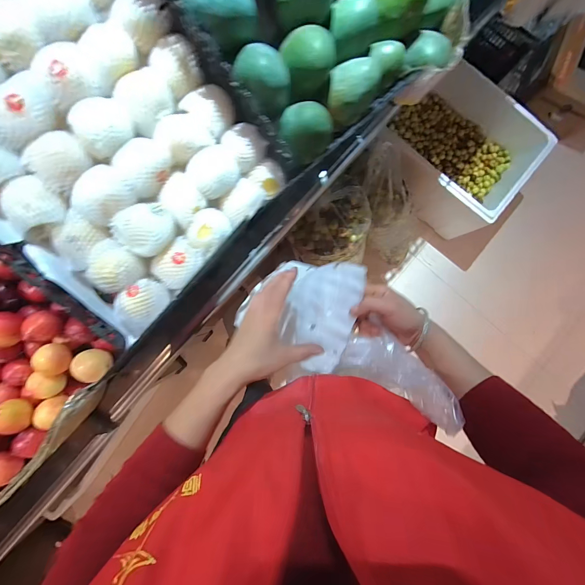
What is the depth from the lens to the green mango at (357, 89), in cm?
48.2
